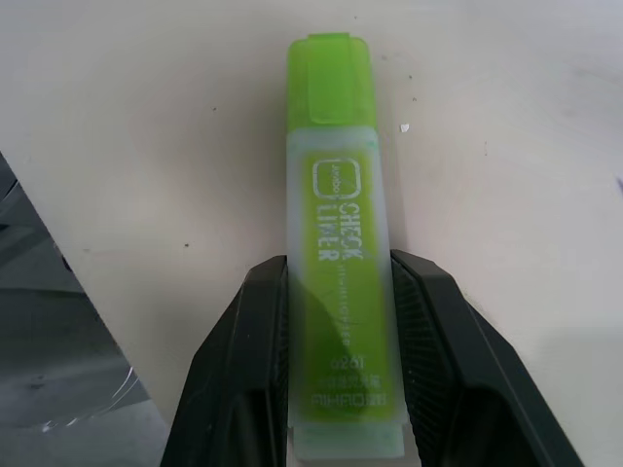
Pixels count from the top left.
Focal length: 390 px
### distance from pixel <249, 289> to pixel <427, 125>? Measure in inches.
3 inches

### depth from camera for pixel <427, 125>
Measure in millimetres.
113 millimetres

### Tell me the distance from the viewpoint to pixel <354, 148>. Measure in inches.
4 inches

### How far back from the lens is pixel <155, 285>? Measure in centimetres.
10 centimetres

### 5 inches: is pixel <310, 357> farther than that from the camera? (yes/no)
no

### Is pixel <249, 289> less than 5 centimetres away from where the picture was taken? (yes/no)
no

